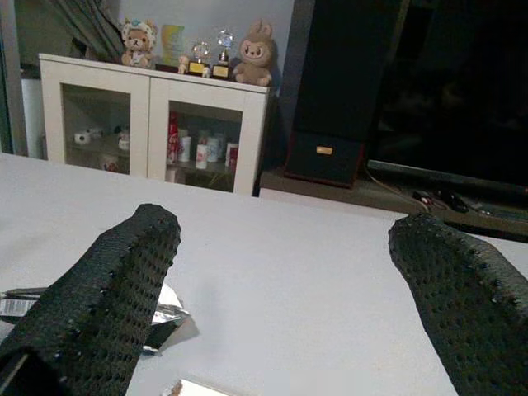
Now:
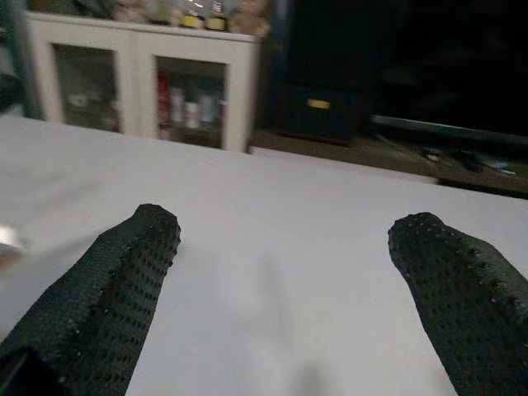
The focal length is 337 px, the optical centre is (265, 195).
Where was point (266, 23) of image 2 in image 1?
[267, 73]
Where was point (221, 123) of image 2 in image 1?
[230, 166]
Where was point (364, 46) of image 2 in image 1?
[366, 101]
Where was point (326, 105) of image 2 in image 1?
[330, 151]
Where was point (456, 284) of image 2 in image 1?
on the gripper
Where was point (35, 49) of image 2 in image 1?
[42, 89]
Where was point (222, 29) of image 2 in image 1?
[227, 76]
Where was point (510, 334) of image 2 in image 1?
on the gripper
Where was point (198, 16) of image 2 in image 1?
[202, 62]
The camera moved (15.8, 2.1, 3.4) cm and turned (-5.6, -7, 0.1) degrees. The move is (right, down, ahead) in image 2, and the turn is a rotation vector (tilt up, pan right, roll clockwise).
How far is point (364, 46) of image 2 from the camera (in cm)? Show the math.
Same point in image 1: (366, 101)
Lens distortion: small
Corrected for the turn = (366, 101) rotated by (5.6, 7, -0.1) degrees = (417, 59)
Parallax in x = 417 − 364 = 53 px
Pixels from centre = 417 − 265 = 152 px
Depth = (focal length × move right − pixels from centre × move ahead) / parallax = (337 × 15.8 − 152 × 3.4) / 53 = (5324.6 − 516.8) / 53 = 4807.8 / 53 = 90.7 cm
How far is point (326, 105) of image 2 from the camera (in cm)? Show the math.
Same point in image 1: (330, 151)
Lens distortion: small
Corrected for the turn = (330, 151) rotated by (5.6, 7, -0.1) degrees = (376, 115)
Parallax in x = 376 − 326 = 50 px
Pixels from centre = 376 − 265 = 111 px
Depth = (focal length × move right − pixels from centre × move ahead) / parallax = (337 × 15.8 − 111 × 3.4) / 50 = (5324.6 − 377.4) / 50 = 4947.2 / 50 = 98.9 cm
